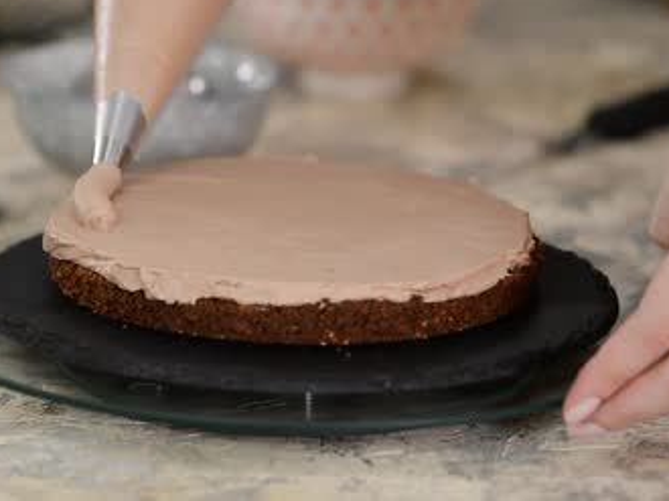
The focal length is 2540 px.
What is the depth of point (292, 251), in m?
0.896
